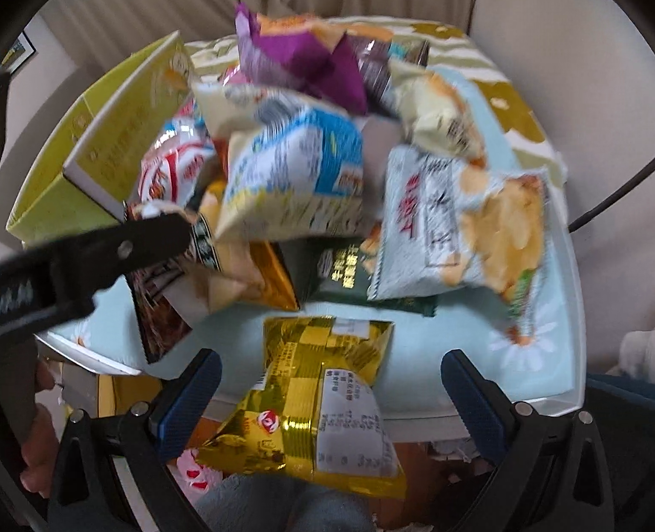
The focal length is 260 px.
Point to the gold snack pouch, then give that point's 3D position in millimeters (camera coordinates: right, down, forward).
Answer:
[315, 395], at (-5, 50, 92)

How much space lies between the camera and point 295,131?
109 millimetres

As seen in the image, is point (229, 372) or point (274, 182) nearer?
point (274, 182)

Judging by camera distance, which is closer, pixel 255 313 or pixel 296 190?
pixel 296 190

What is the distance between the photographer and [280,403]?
9.1 centimetres

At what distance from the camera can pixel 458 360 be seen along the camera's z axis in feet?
0.30

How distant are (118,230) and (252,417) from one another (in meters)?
0.09

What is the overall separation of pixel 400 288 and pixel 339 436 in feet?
0.30

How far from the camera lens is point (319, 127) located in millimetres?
113

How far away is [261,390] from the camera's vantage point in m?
0.10

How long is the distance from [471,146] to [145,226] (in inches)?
7.83

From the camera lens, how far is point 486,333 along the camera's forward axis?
150 millimetres

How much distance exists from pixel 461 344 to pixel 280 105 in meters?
0.18

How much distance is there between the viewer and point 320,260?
181mm

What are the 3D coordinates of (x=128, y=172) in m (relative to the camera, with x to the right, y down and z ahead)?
(-0.198, -0.096, 0.194)

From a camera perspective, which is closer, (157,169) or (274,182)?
(274,182)

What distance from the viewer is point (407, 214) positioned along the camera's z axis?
5.88 inches

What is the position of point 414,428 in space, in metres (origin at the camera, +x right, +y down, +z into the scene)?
(0.055, 0.102, 0.135)
